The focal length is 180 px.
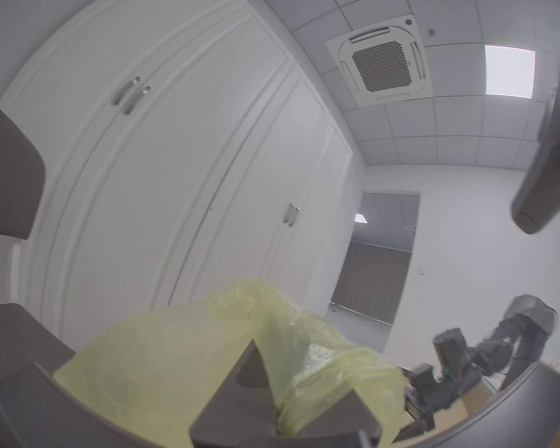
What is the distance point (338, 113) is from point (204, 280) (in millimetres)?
2445

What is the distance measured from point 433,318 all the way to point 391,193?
72.87 inches

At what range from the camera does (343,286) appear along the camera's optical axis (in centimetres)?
609.3

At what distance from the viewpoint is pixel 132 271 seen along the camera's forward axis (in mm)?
460

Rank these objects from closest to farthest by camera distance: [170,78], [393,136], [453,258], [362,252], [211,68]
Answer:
[170,78] → [211,68] → [453,258] → [393,136] → [362,252]

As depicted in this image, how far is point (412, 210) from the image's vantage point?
3.39 metres

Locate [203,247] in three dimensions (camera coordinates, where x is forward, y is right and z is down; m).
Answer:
(0.624, -0.270, 0.084)

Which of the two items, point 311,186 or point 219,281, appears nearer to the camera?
point 219,281

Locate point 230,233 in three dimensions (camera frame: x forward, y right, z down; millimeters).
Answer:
(697, -188, 38)

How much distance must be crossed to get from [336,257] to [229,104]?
91.60 inches

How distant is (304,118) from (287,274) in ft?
2.75

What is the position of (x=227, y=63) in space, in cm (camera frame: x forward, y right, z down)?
(56.1, -20.8, -62.5)

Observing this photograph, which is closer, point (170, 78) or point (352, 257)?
point (170, 78)

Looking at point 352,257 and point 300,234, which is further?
point 352,257

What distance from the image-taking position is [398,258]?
209.26 inches

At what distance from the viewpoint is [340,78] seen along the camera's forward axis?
5.487 ft

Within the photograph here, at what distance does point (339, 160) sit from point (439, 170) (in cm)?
208.5

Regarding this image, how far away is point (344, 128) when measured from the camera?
7.338ft

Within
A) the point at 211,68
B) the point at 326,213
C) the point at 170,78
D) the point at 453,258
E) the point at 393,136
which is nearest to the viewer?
the point at 170,78

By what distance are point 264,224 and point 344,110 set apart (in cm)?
214.9

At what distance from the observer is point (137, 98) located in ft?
1.28

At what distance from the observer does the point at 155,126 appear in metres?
0.45

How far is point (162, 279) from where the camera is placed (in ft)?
1.73
